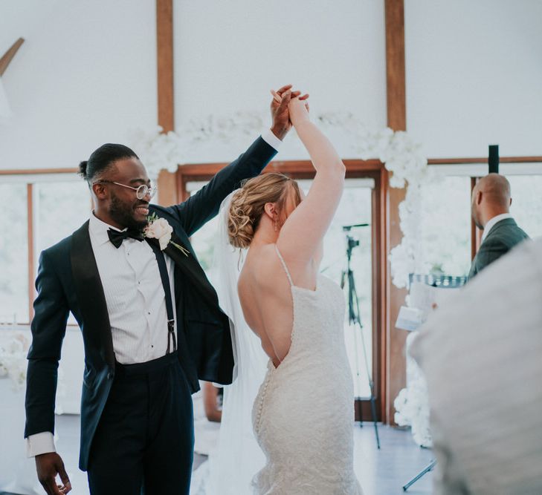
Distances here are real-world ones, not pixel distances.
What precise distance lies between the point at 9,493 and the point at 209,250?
107 inches

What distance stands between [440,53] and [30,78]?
13.7ft

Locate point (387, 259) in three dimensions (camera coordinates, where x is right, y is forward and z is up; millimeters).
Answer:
(1118, 4680, -114)

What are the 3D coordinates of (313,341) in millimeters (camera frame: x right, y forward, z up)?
(129, 1481, -286)

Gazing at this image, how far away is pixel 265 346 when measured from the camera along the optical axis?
1572mm

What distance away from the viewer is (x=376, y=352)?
4.87 meters

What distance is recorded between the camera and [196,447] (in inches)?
159

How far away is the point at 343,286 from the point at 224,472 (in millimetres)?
2574

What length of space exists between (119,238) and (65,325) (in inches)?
14.4

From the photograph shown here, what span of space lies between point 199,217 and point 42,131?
3.85m

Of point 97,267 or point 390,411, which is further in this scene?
point 390,411

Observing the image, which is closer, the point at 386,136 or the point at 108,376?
the point at 108,376

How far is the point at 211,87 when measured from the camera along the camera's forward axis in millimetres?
4914

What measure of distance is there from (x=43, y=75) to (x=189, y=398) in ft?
15.1

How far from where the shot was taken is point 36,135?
202 inches

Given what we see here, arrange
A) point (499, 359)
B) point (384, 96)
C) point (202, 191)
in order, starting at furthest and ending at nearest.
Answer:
point (384, 96), point (202, 191), point (499, 359)

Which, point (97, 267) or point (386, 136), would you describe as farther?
point (386, 136)

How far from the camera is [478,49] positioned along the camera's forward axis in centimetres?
461

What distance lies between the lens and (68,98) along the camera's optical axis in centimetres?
508

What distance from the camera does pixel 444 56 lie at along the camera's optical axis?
464cm

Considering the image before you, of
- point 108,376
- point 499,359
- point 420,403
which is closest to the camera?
point 499,359

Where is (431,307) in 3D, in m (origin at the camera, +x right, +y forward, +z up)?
(1.07, 3.25, -0.40)

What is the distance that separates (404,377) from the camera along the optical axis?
4.59 m
